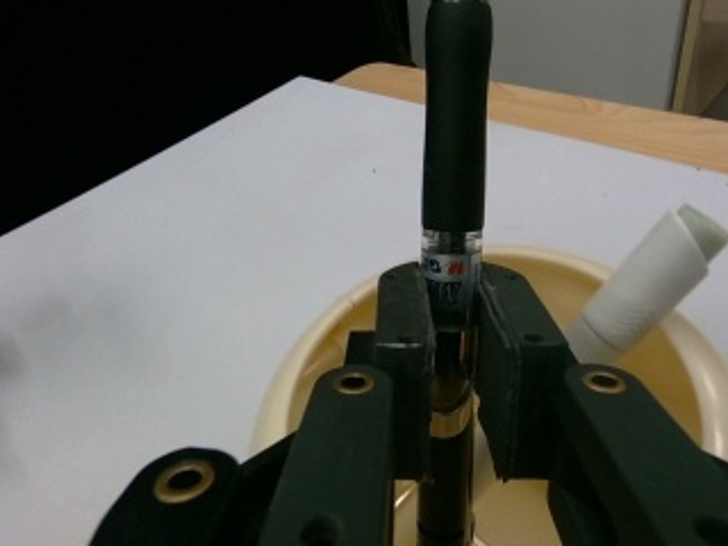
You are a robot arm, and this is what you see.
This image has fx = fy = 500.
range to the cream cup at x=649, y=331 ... 3.5 inches
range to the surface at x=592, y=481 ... 2.3 inches
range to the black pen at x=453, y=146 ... 3.4 inches
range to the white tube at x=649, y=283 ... 3.3 inches
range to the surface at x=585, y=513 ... 2.5 inches
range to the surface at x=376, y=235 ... 12.0 inches
